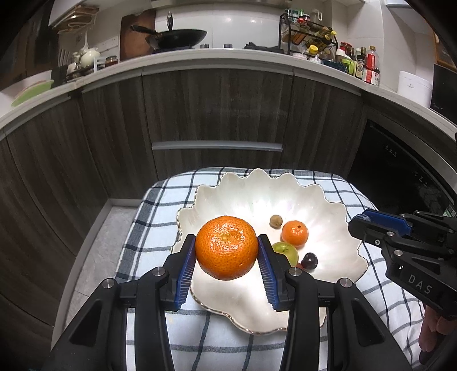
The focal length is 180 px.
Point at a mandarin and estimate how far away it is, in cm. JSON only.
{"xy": [226, 242], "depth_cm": 10.0}
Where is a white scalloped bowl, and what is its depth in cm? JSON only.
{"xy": [253, 199], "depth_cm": 33.0}
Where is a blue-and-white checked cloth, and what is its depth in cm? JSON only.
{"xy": [205, 342], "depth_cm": 15.8}
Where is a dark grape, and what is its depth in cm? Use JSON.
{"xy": [310, 260], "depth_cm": 22.5}
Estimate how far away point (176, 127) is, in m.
0.66
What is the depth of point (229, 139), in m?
0.71
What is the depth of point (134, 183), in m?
0.85
